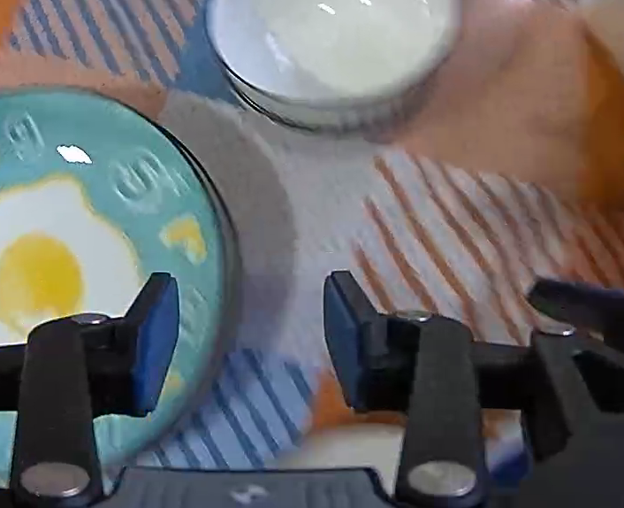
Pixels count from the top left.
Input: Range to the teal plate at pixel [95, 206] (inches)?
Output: It's about 12.8 in away.
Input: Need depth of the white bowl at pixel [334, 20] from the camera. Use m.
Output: Looks like 0.305 m.
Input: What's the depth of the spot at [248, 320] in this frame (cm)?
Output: Roughly 33.5 cm.
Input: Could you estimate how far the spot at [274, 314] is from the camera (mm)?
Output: It's roughly 336 mm from the lens.
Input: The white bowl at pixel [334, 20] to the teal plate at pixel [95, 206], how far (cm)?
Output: I'd say 15.2 cm.
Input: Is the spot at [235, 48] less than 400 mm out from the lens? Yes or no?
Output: Yes.
